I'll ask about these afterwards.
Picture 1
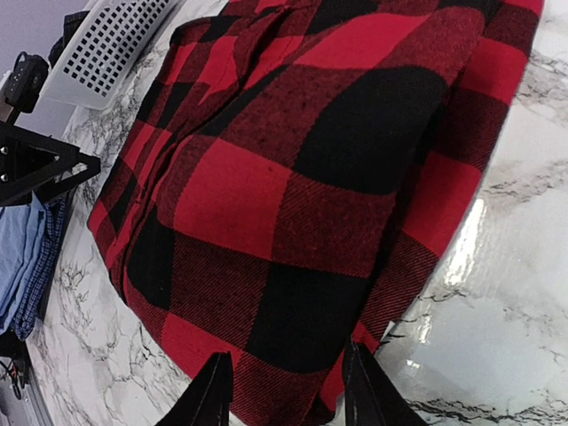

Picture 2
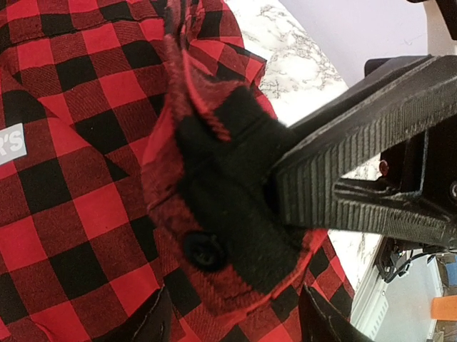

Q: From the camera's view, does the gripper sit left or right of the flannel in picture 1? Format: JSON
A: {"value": "right"}
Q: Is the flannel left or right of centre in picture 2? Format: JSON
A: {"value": "left"}
